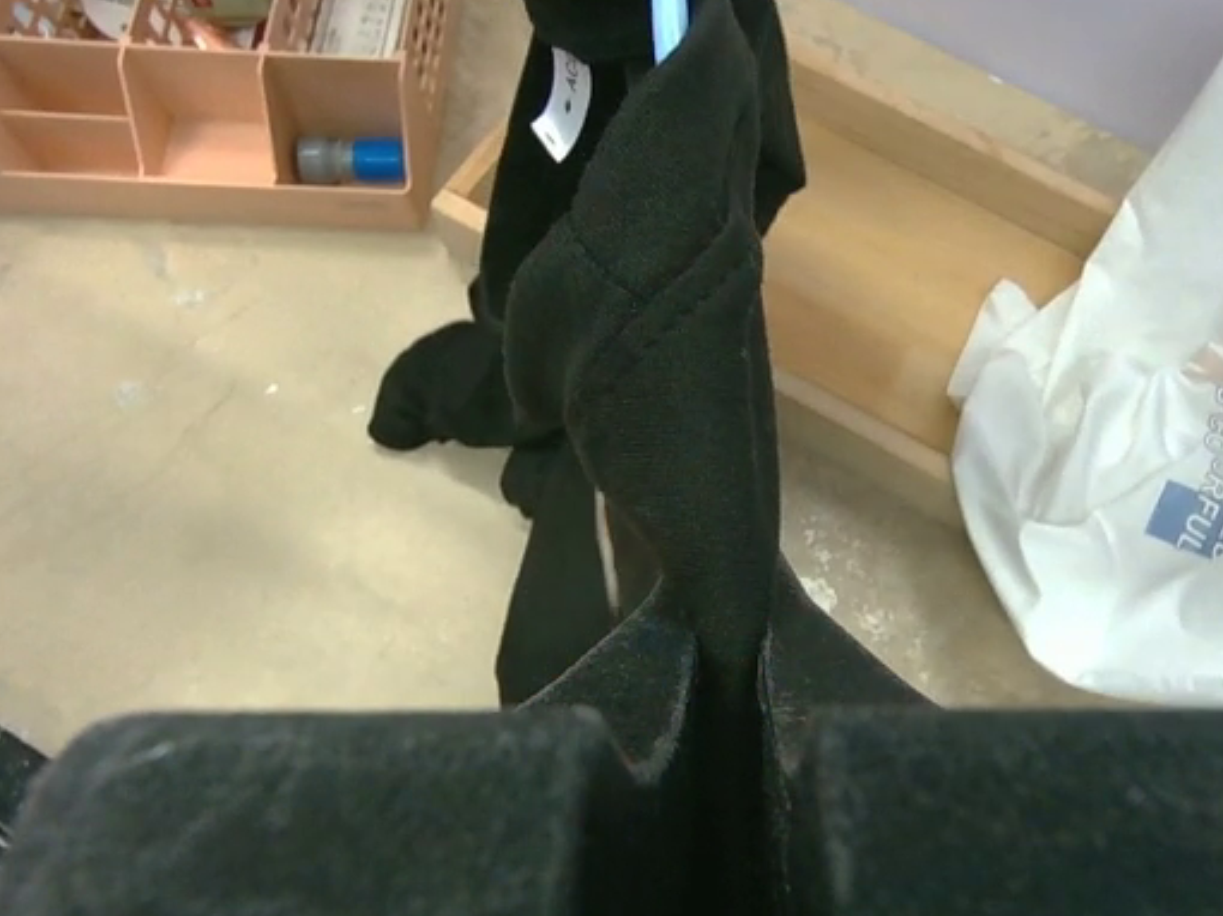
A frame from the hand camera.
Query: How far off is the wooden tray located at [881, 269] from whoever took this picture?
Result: 25 inches
